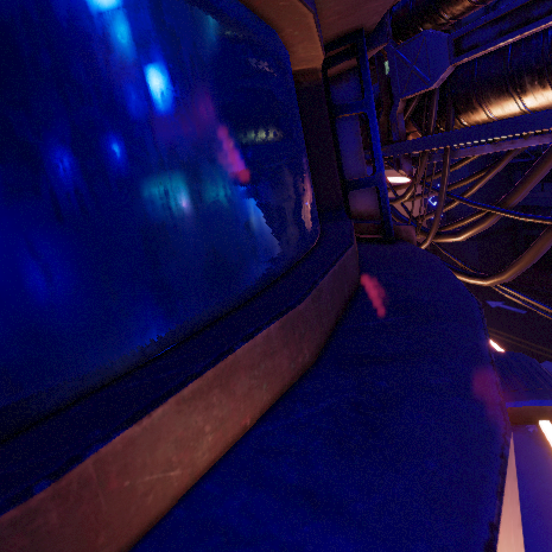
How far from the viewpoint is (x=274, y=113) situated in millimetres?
1535

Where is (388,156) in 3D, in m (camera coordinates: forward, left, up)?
(5.93, -1.87, 1.99)

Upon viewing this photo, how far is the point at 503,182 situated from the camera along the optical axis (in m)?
27.9

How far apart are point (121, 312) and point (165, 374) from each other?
177 mm

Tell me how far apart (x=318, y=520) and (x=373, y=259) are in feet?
5.54

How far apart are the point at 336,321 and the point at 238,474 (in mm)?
695

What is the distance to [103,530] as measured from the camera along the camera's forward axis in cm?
71

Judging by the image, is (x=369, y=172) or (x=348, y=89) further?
(x=369, y=172)

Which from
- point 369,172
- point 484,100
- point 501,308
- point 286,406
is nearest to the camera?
point 286,406

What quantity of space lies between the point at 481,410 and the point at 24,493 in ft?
3.28

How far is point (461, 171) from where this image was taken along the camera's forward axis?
27.2 meters

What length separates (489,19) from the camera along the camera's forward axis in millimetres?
3724

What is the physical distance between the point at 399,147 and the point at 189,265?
5422mm

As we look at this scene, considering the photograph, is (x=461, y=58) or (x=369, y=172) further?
(x=369, y=172)

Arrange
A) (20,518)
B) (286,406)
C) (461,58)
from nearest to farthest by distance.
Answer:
(20,518) → (286,406) → (461,58)

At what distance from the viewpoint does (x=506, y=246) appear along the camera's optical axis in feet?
93.8

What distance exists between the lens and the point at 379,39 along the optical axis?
9.01 ft

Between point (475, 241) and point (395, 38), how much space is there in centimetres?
2568

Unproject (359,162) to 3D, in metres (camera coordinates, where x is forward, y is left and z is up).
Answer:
(3.46, -0.80, 1.09)

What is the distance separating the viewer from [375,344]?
1.32m

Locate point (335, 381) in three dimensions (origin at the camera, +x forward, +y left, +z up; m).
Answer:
(1.13, -0.18, -0.30)

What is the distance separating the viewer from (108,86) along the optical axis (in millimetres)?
875
